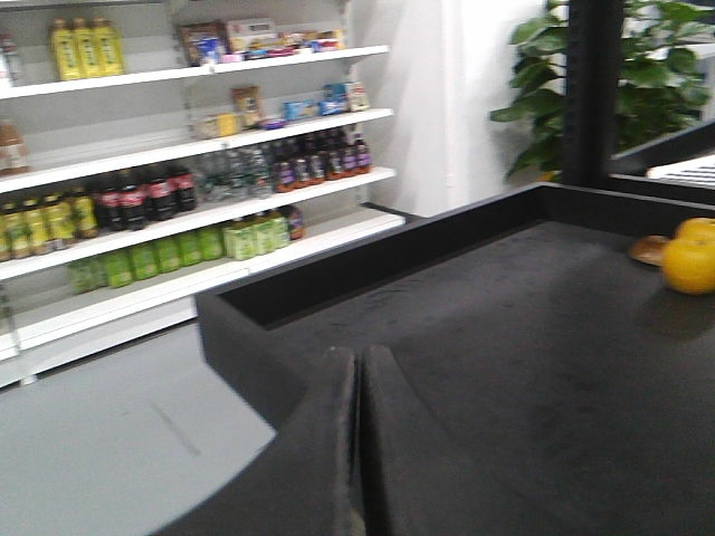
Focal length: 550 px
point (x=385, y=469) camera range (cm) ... 7.9
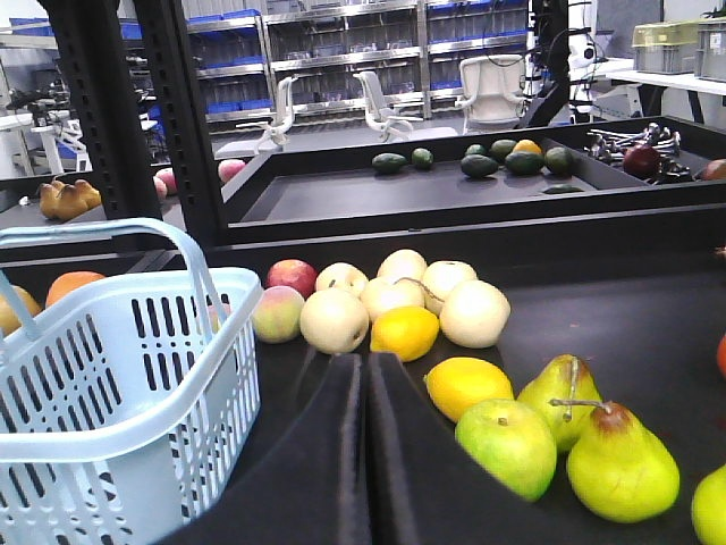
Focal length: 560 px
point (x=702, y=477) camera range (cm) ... 45.8
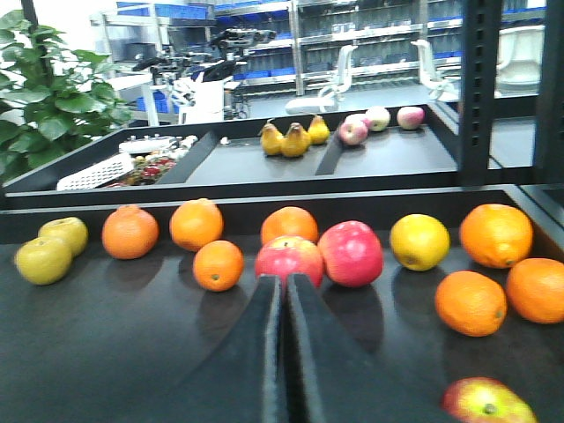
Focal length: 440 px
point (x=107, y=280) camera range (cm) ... 74.7
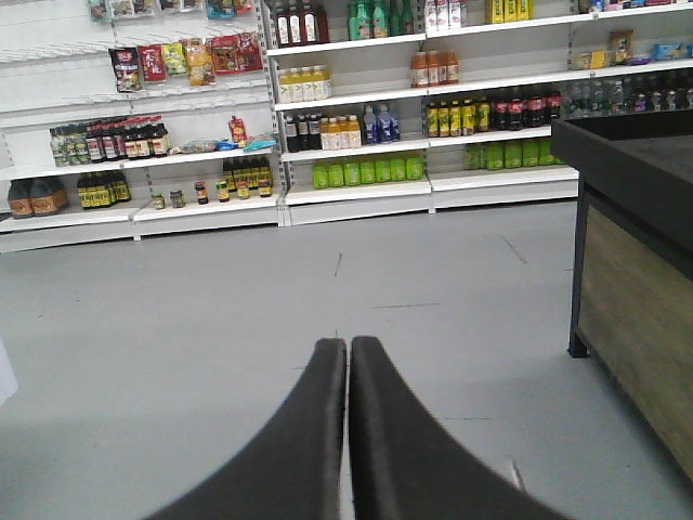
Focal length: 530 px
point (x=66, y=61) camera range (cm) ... 333.4
